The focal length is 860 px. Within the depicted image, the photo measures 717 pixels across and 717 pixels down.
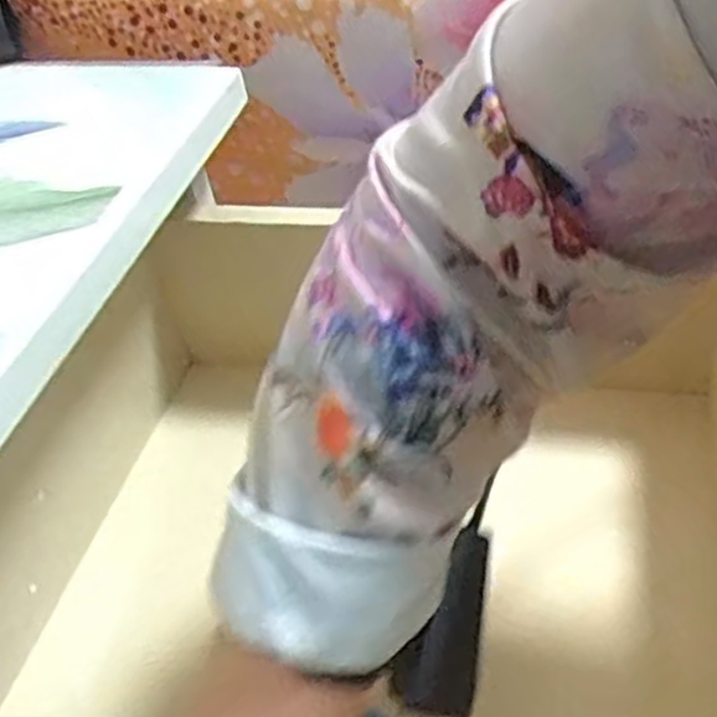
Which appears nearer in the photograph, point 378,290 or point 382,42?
point 378,290

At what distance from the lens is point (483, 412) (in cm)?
28.3

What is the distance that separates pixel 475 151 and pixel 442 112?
2.0 cm

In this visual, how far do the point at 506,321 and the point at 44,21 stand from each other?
16.09 inches

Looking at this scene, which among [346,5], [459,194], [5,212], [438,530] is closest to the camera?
[459,194]

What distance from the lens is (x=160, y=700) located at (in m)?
0.39

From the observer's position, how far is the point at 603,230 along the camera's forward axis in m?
0.26

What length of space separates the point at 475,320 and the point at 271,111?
309 millimetres

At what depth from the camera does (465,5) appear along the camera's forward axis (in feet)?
1.55

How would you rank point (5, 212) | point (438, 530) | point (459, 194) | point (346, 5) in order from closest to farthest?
point (459, 194) < point (438, 530) < point (5, 212) < point (346, 5)

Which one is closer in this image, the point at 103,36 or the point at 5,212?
the point at 5,212

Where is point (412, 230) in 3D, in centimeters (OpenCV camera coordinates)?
(1.7, -4.0, 26.6)

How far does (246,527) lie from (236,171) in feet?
1.07

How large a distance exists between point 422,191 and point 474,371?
6.0 cm

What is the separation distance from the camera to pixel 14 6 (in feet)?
1.75

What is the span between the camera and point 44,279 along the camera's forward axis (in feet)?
1.20

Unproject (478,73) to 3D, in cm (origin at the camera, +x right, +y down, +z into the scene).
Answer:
(3.6, -8.7, 25.3)

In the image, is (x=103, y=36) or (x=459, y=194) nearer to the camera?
(x=459, y=194)

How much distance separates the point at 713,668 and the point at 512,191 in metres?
0.24

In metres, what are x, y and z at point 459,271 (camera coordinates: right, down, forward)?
(0.032, -0.028, 0.267)

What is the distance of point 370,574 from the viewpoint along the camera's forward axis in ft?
0.91

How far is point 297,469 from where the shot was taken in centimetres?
28.2

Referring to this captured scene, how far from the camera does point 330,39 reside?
499 millimetres
